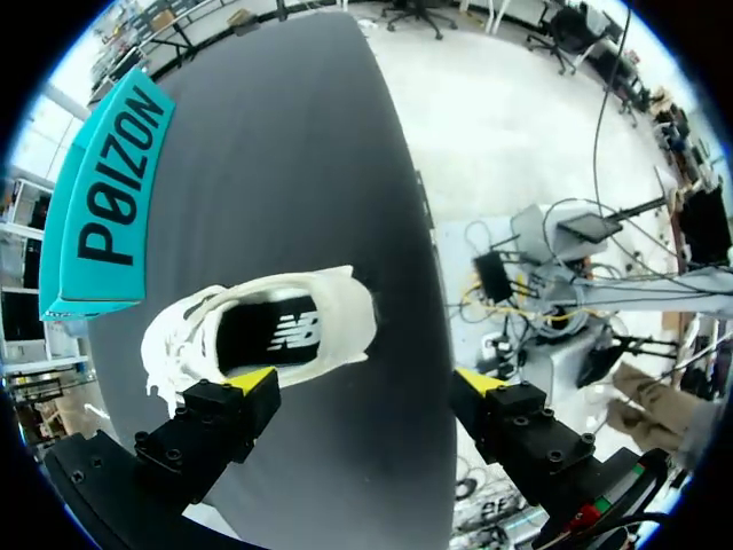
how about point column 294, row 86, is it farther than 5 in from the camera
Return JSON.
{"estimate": true}

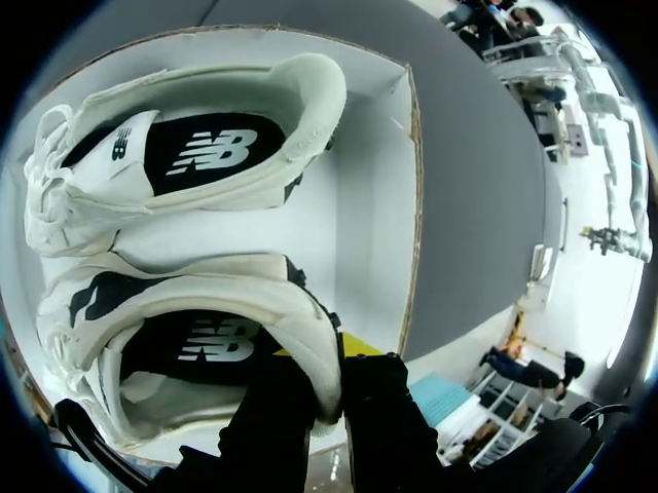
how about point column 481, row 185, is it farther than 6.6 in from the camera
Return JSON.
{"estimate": true}

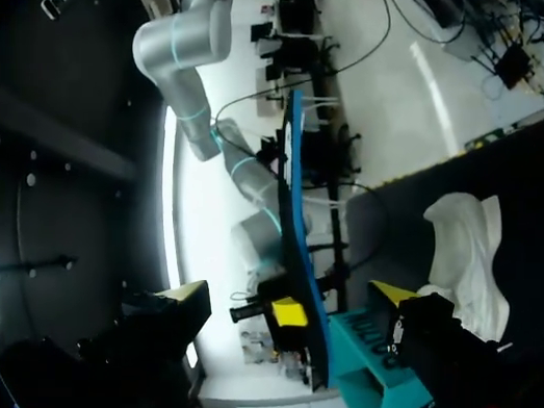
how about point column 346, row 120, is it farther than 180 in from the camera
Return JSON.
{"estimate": false}

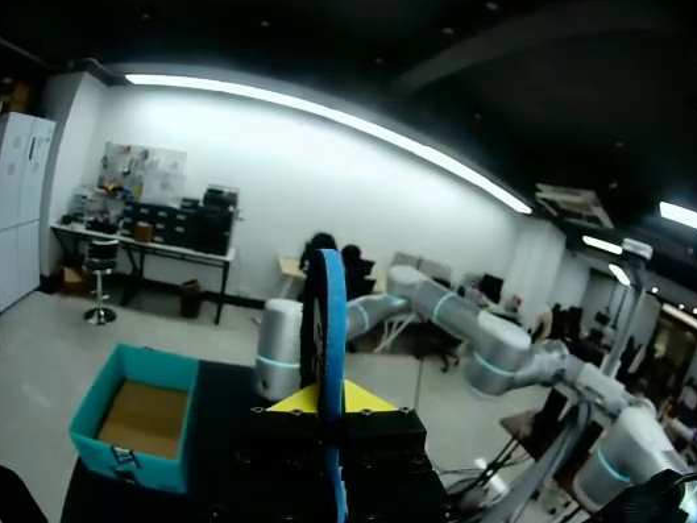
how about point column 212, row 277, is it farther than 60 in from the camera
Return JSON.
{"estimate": true}

